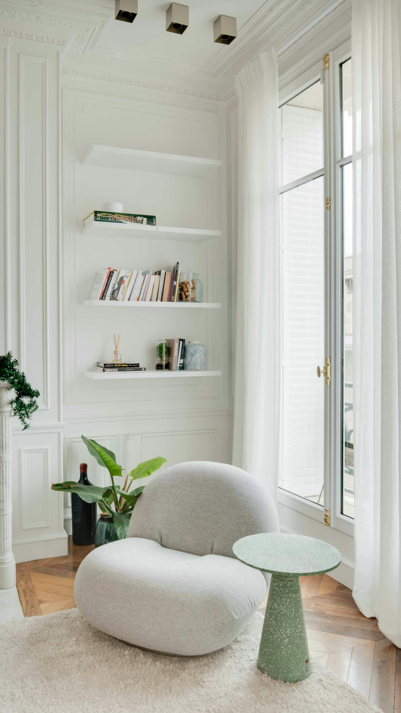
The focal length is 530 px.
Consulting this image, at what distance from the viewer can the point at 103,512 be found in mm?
3195

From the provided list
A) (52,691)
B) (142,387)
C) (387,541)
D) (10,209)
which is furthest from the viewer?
(142,387)

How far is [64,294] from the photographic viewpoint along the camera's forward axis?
3366 mm

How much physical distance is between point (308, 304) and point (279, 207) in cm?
69

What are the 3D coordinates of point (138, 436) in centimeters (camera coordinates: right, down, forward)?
(-40, 52, 345)

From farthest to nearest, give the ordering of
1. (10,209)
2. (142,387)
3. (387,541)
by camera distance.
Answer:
(142,387) → (10,209) → (387,541)

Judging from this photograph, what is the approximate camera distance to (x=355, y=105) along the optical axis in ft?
7.89

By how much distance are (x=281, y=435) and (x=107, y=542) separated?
1.18 m

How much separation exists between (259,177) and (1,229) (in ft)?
5.13

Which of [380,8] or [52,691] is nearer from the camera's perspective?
[52,691]

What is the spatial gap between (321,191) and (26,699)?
2.67 metres

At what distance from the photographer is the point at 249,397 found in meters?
3.25

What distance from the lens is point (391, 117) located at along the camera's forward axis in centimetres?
218

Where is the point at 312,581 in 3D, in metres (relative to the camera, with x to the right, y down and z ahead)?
(0.58, 1.16, 2.77)

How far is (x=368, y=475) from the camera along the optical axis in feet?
7.75

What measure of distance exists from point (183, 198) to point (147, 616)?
2742 millimetres

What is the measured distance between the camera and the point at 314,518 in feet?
9.70

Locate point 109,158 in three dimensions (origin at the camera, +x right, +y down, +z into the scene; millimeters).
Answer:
(-578, -1259, 3325)

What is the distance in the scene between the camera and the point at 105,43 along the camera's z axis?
3.24 metres

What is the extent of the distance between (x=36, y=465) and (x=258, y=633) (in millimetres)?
1553

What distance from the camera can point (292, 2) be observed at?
9.25 feet

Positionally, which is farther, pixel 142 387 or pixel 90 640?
pixel 142 387
